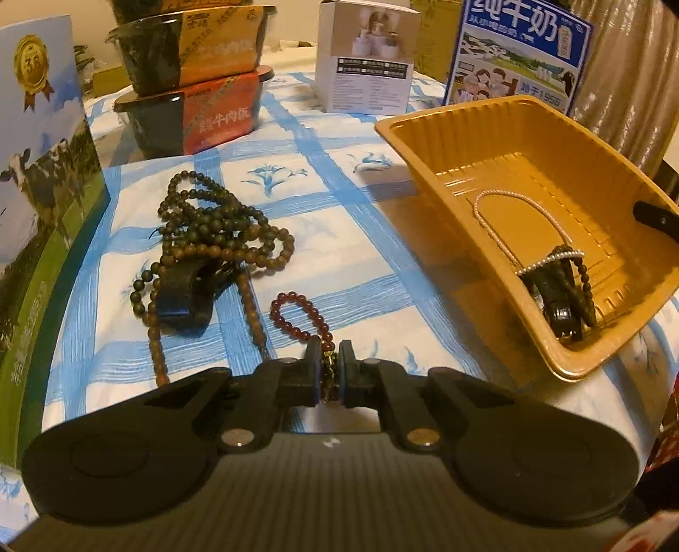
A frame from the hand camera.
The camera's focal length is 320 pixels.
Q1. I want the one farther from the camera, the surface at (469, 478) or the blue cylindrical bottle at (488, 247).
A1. I'd need a view that shows the blue cylindrical bottle, and this one doesn't.

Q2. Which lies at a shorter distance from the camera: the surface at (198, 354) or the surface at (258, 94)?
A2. The surface at (198, 354).

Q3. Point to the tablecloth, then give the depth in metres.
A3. (340, 238), 0.237 m

